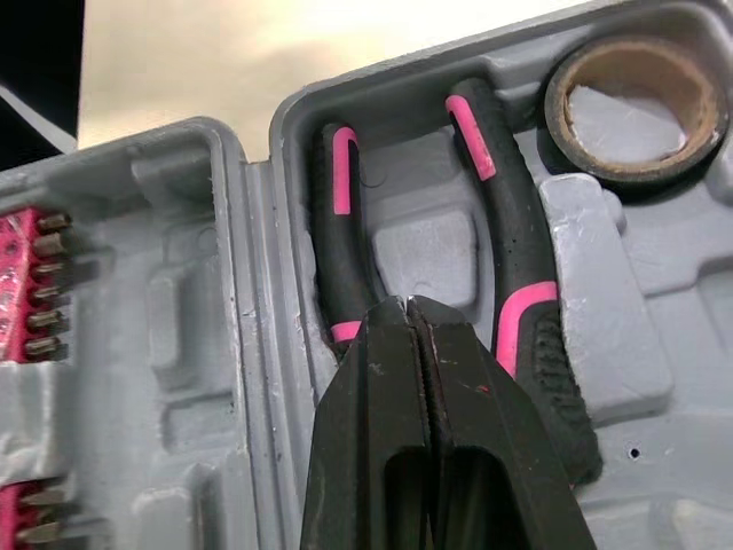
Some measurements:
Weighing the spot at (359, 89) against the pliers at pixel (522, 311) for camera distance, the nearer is the pliers at pixel (522, 311).
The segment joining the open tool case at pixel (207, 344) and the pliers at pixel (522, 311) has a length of 8 centimeters.
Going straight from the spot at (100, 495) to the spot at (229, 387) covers 4 centimeters.
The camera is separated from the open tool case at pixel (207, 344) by 11 centimeters.
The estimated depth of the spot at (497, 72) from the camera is 12 centimeters.
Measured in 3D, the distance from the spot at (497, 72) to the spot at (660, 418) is 9 centimeters.
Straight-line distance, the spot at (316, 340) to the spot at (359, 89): 7 centimeters.
